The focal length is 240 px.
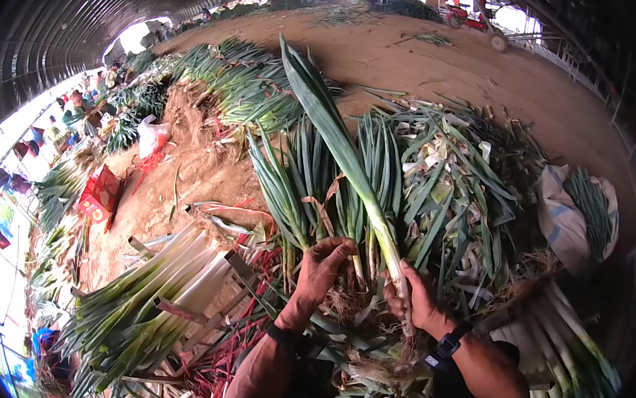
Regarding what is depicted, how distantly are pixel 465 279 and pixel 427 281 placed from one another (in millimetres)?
180

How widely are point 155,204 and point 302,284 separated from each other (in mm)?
1407

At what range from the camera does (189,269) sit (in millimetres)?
637

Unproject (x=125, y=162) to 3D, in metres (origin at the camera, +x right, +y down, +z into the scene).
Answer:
(-1.849, -0.353, 1.685)

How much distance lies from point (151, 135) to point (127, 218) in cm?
75.8

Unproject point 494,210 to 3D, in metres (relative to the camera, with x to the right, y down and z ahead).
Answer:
(0.700, 0.046, 0.741)

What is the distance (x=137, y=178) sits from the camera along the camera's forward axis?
1.504m

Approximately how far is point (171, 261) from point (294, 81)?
0.674 m

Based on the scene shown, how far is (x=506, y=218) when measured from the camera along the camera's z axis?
0.691 meters

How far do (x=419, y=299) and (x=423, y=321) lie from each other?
48 mm

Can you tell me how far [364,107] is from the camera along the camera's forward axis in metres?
1.582

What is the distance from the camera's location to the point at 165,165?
1513 millimetres

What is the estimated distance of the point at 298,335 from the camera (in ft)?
1.085

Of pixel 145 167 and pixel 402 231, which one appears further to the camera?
pixel 145 167

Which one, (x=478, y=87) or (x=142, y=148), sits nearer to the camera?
(x=142, y=148)

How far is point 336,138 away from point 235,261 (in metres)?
0.469

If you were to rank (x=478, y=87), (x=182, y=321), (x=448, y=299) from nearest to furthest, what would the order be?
(x=182, y=321), (x=448, y=299), (x=478, y=87)

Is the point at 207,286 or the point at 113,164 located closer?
the point at 207,286

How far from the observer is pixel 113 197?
4.444 ft

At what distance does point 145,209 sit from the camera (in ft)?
4.180

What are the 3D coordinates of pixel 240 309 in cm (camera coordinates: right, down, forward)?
(-31.0, 44.4, 83.8)

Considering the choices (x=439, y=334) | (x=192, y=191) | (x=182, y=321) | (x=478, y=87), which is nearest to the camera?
(x=439, y=334)

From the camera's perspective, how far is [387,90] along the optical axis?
1.727 metres
